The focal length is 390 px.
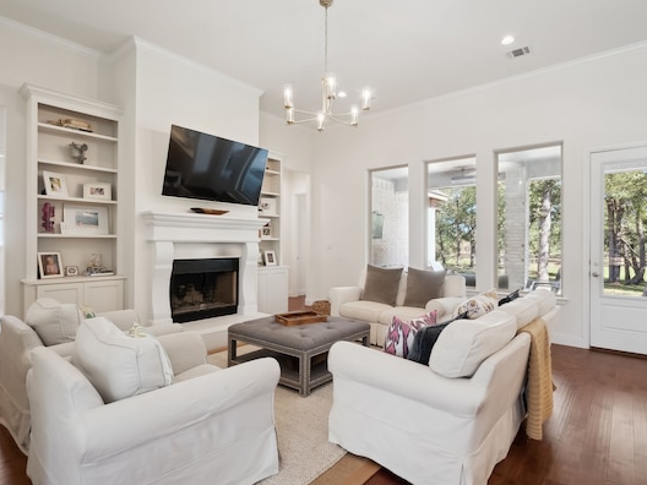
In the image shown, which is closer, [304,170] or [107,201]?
[107,201]

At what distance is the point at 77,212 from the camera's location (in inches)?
168

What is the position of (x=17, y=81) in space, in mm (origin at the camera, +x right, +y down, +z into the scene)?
(-3066, -1618, 3913)

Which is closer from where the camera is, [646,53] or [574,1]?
[574,1]

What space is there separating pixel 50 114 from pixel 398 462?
15.3 ft

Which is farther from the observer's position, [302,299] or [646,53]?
[302,299]

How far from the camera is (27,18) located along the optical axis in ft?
12.3

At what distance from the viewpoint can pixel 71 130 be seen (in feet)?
13.4

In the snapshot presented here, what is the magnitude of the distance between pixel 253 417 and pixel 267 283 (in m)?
3.93

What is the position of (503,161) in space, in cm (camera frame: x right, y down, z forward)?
(237, -107, 503)

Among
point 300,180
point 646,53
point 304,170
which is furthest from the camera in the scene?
point 300,180

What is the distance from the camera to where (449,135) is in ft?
17.5

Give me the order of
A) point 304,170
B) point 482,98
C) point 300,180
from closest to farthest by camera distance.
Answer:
point 482,98 → point 304,170 → point 300,180

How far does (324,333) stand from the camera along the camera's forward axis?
10.3 ft

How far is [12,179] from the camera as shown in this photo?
392 centimetres

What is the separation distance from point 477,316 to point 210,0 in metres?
3.35

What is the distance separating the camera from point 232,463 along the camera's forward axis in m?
1.81

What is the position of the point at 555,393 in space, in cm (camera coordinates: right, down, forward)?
(187, 122, 308)

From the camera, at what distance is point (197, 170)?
454cm

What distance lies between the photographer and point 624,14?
11.2ft

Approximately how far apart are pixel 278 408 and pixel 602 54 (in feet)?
15.9

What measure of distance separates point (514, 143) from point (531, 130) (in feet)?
0.77

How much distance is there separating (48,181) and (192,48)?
6.78 feet
